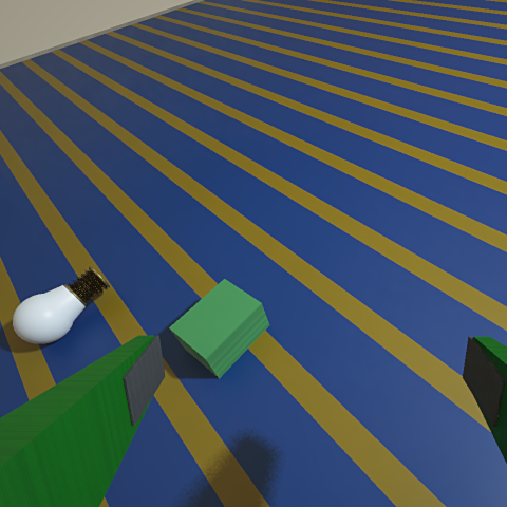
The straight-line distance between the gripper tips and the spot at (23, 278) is 24.1 centimetres.
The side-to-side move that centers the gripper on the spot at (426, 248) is 6.8 centimetres to the right.
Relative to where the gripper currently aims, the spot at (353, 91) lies 4.1 centimetres to the right and 10.1 centimetres up.
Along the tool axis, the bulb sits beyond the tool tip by 8.9 centimetres.
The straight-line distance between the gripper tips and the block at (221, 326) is 8.7 centimetres.
